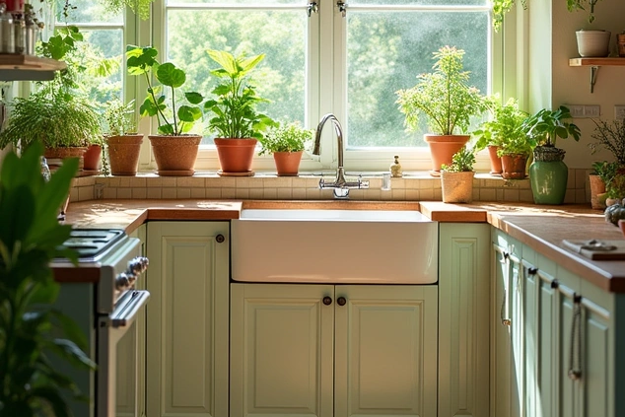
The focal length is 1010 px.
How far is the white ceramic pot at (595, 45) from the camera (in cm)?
412.3
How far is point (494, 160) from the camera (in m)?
4.39
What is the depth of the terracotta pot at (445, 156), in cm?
435.5
